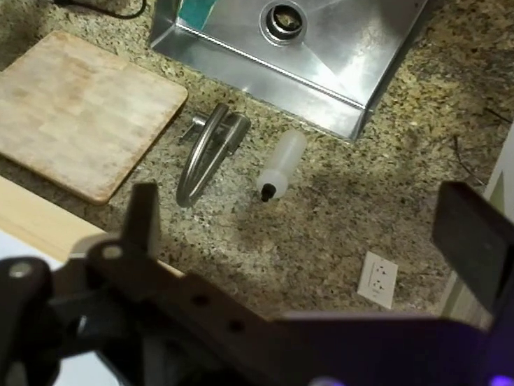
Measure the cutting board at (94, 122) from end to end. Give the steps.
Physical span ≈ 37.2 cm
Edges: (2, 73), (146, 150)
Span in the image = √((146 - 2)² + (150 - 73)²) = 163 px
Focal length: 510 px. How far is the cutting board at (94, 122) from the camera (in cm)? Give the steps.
Distance = focal length · physical span / span in the image = 510 · 37.2 / 163 = 116.4 cm
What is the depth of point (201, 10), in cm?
124.6
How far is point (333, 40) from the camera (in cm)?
116.1
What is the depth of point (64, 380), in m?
0.676
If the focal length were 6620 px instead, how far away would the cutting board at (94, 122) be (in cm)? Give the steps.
Distance = focal length · physical span / span in the image = 6620 · 37.2 / 163 = 1510.8 cm
